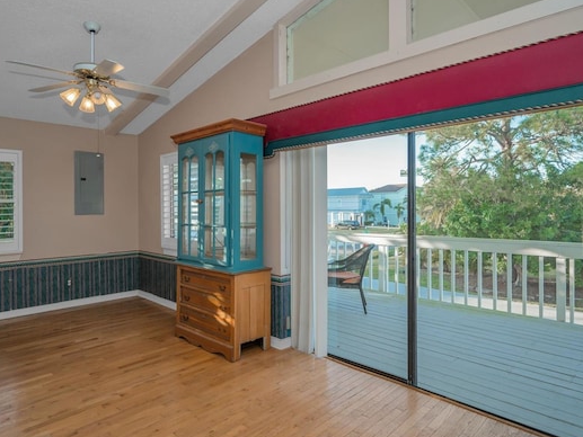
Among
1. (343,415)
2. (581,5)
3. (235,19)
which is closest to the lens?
(581,5)

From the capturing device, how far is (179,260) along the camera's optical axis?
440cm

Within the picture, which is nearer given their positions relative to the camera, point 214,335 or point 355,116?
point 355,116

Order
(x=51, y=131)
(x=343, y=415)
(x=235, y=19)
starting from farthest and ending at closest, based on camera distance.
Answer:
(x=51, y=131) → (x=235, y=19) → (x=343, y=415)

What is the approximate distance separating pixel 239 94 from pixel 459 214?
2671 millimetres

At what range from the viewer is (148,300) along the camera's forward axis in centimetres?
602

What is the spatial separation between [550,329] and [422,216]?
133 cm

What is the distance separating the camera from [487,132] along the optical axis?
3318 millimetres

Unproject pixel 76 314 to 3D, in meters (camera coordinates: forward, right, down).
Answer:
(5.17, -3.00, 1.34)

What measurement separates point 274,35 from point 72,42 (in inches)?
79.6

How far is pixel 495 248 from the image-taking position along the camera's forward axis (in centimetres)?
350

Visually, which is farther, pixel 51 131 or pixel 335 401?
pixel 51 131

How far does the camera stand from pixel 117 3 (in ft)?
10.7

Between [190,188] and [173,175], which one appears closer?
[190,188]

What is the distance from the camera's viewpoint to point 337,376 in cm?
339

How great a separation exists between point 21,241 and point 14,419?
3.22 metres

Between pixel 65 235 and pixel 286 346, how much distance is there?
3.78 m

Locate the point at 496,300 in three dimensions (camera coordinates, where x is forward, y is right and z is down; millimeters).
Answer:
(3582, 1848, 738)

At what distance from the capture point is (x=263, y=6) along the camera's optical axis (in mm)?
3607

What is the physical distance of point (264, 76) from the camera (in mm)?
4094

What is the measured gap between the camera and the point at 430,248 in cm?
385

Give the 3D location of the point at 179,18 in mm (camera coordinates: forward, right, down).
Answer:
(3633, -1080, -1934)

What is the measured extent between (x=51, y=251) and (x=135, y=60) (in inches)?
122
